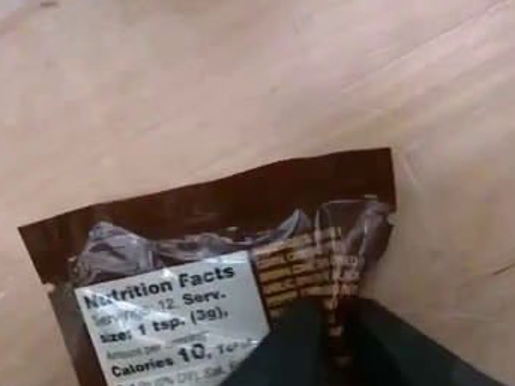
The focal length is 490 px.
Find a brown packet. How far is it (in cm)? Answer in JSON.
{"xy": [176, 268], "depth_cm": 9.9}
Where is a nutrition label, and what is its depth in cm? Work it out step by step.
Position in the image: (176, 320)
Edge pixels: (100, 359), (265, 313)
Size in pixels = sqrt((265 - 100)^2 + (359 - 313)^2) = 171 px
True size ≈ 3.7 cm
Distance = focal length * true size / size in pixels = 490 * 3.7 / 171 = 10.6 cm
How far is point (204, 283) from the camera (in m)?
0.098
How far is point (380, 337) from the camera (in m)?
0.081
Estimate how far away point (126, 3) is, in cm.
9.5
